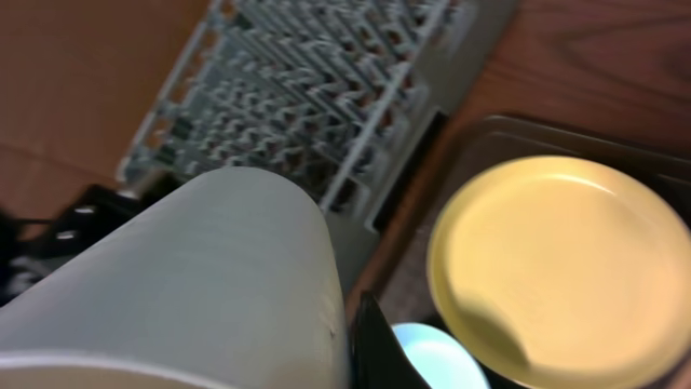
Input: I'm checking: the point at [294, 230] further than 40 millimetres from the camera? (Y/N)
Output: Y
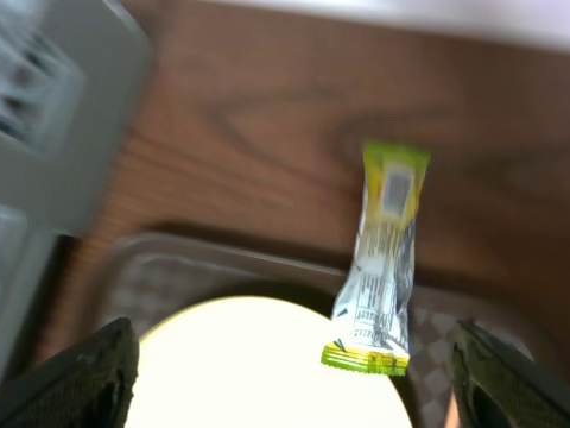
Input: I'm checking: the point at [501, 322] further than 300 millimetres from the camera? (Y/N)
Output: N
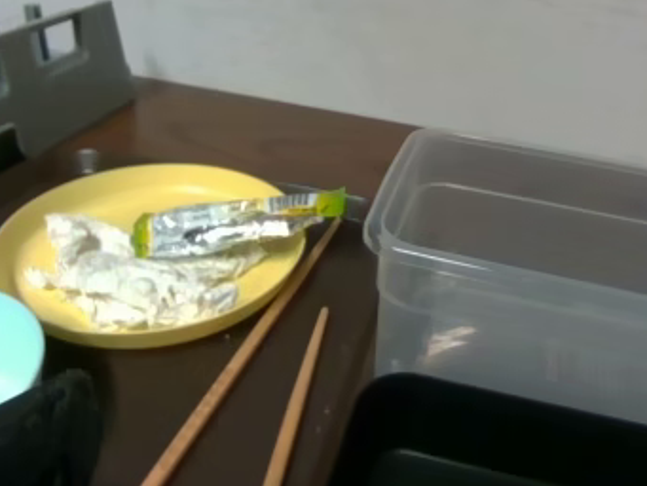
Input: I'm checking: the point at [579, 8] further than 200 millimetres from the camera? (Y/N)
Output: Y
